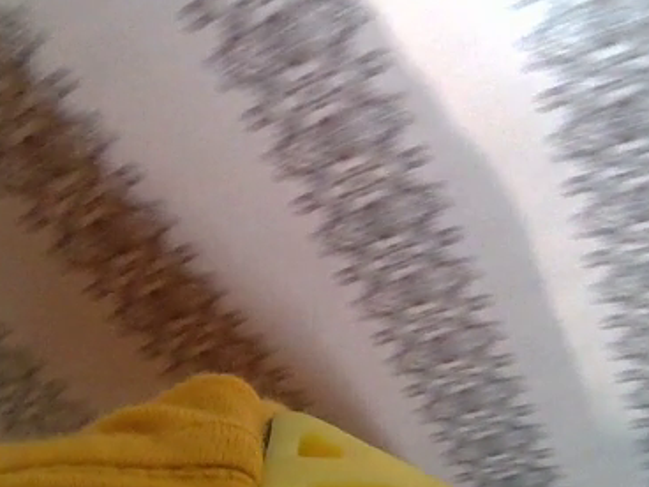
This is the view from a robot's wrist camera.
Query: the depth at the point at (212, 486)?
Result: 7.2cm.
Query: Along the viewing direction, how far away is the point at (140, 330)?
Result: Roughly 42.1cm.
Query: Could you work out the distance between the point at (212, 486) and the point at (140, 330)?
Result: Looks like 36.5cm.
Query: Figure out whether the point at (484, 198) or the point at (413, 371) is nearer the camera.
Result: The point at (484, 198), it seems.
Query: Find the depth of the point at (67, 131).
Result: It's roughly 32.6cm from the lens.
